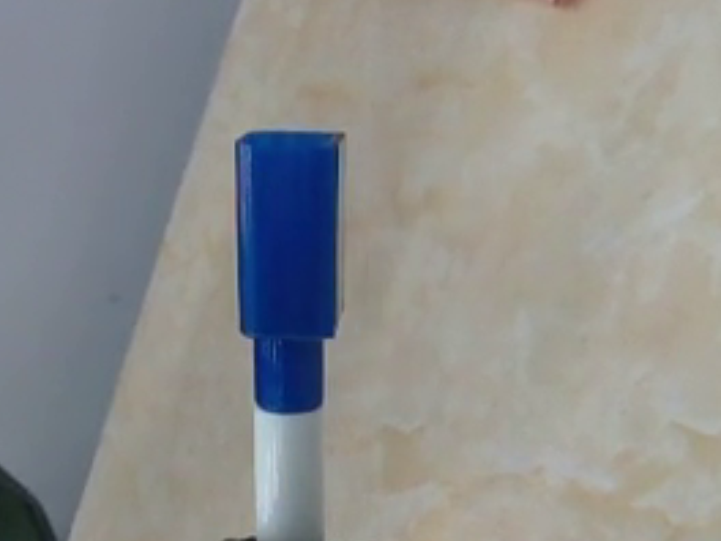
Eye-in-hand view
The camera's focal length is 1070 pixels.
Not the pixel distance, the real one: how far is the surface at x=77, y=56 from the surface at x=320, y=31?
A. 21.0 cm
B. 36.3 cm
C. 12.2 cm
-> A
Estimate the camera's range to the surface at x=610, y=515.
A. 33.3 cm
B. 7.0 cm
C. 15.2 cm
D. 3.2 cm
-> A
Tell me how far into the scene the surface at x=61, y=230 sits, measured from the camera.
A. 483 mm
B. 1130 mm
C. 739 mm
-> C
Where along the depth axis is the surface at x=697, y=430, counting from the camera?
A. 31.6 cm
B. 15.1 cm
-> A
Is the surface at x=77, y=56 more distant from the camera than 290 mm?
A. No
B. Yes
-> B
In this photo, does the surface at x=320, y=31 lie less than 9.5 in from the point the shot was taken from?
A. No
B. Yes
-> A
